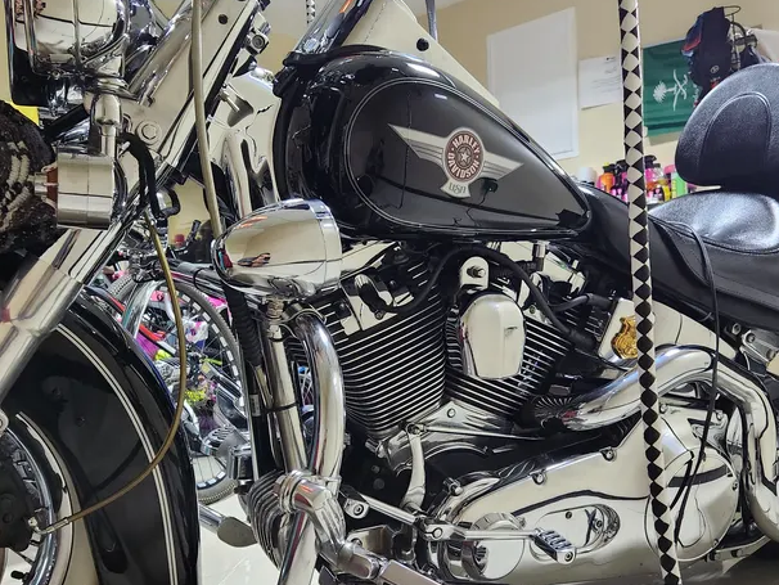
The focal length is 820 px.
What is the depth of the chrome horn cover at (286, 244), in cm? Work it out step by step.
Opposite edges: (215, 250), (342, 250)
Actual size ~ 14.4 cm
Apparent size = 342 - 215 = 127 px
Distance from the camera = focal length * actual size / apparent size = 820 * 14.4 / 127 = 93.0 cm
